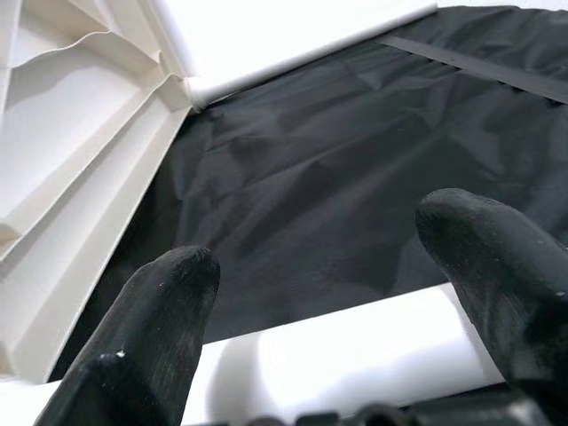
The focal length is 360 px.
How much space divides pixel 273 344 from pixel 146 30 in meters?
0.490

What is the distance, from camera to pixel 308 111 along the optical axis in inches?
16.92

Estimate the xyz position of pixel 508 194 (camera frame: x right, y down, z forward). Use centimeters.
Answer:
(13.3, -0.8, 21.0)

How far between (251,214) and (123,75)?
0.245 m

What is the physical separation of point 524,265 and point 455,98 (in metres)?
0.301

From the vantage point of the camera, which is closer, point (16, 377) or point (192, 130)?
point (16, 377)

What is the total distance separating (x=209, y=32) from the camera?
1.767ft

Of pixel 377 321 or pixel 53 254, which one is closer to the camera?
pixel 377 321

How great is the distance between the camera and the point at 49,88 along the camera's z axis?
272mm

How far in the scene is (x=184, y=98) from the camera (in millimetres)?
527

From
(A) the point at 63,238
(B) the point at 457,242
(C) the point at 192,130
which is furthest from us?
(C) the point at 192,130

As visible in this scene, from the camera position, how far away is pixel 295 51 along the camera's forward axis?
557 mm

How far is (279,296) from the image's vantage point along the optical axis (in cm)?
19.5

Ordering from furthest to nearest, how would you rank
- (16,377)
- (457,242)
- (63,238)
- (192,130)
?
(192,130) → (63,238) → (16,377) → (457,242)

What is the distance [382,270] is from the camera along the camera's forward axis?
199 mm

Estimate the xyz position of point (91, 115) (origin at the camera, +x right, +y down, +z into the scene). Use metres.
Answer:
(-0.170, -0.083, 0.318)

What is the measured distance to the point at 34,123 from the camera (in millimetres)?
248

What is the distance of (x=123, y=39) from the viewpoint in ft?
1.188

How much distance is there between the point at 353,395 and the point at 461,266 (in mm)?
49

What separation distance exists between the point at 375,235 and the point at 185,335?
0.171 meters

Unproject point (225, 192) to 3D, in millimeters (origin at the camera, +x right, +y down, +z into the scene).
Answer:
(-52, -15, 325)

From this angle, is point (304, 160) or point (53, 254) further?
point (304, 160)

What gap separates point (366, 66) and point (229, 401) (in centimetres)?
46.2
